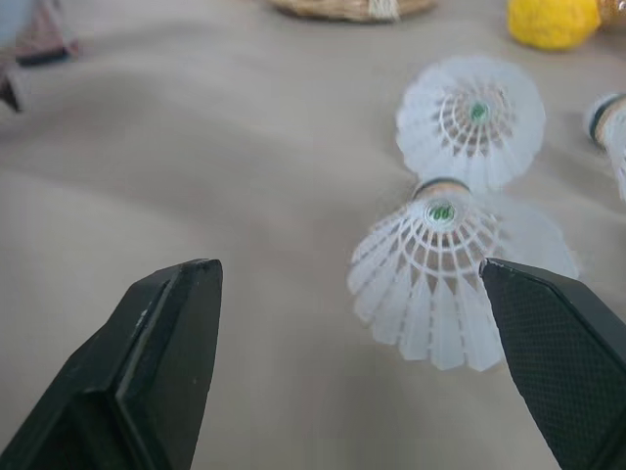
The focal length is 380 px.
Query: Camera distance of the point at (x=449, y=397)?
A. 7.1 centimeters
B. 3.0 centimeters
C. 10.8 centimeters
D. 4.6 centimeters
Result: C
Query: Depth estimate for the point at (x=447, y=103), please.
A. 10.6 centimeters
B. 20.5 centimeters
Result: B
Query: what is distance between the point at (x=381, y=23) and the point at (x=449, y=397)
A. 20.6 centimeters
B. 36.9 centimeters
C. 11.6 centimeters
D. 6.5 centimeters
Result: B
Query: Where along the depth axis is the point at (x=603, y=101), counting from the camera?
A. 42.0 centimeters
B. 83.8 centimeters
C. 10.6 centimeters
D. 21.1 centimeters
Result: D
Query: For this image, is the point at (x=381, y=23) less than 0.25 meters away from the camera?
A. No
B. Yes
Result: A
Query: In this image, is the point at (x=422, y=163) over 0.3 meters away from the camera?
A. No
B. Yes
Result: A
